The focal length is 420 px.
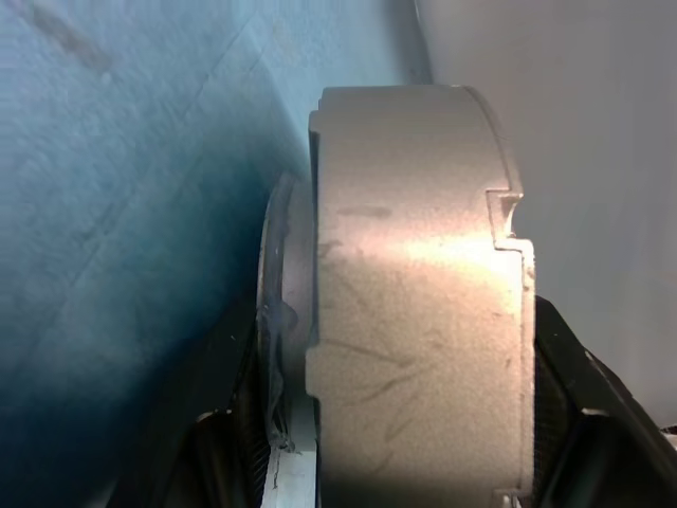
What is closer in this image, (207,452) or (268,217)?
(207,452)

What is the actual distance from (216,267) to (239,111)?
0.043 meters

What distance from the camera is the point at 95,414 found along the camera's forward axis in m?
0.069

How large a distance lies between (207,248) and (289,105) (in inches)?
2.58

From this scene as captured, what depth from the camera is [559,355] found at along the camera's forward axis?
6.8cm

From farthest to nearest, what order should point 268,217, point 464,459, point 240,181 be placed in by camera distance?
point 240,181 > point 268,217 > point 464,459

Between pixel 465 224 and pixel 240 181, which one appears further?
pixel 240 181

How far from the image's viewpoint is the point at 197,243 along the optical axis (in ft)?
0.296

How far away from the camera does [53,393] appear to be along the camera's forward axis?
0.210 ft

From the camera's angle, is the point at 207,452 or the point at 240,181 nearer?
the point at 207,452

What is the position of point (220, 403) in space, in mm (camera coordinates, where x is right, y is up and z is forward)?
(-17, -22, 62)

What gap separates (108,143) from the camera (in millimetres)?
73

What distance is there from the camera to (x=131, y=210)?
7.6cm

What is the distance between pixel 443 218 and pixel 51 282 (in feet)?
0.199

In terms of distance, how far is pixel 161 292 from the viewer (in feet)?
0.264

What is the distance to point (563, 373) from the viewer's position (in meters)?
0.065

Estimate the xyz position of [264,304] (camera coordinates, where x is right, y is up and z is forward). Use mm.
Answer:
(-13, -8, 74)

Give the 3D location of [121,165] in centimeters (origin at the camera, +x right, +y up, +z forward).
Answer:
(-3.9, 1.7, 7.5)

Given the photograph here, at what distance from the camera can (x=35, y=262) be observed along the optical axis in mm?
63

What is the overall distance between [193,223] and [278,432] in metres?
0.046

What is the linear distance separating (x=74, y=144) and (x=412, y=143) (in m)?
0.055

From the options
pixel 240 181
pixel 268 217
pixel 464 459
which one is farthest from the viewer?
pixel 240 181
